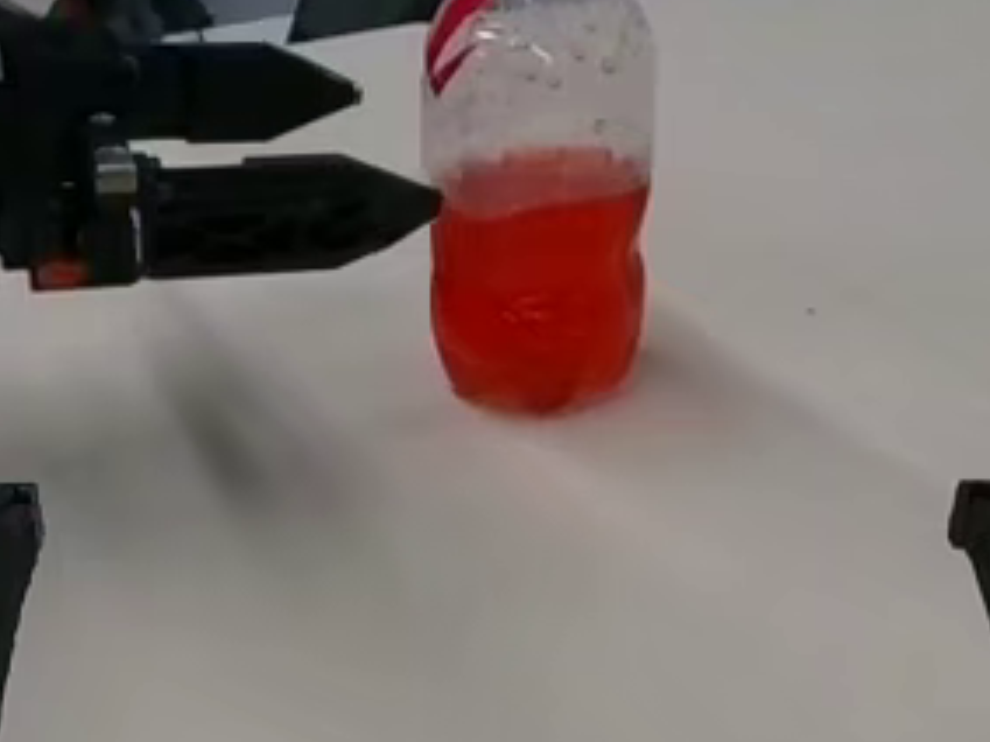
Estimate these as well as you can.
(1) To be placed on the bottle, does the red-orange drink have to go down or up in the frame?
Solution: up
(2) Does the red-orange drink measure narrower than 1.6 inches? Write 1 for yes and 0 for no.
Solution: 0
